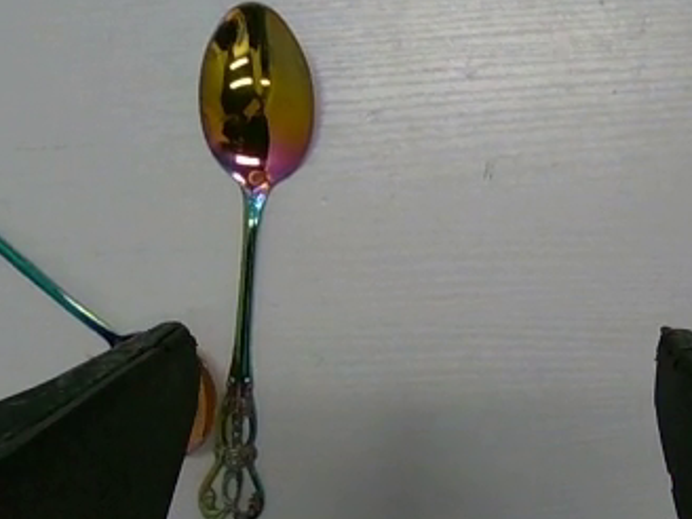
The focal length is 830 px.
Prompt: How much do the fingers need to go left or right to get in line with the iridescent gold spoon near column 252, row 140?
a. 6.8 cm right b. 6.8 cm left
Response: b. 6.8 cm left

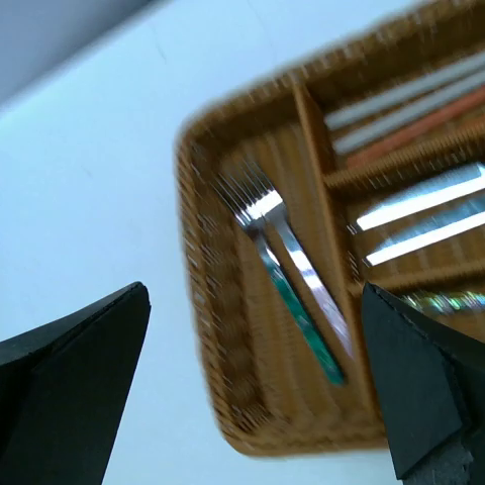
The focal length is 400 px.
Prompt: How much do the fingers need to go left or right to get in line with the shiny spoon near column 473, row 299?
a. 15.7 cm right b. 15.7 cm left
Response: a. 15.7 cm right

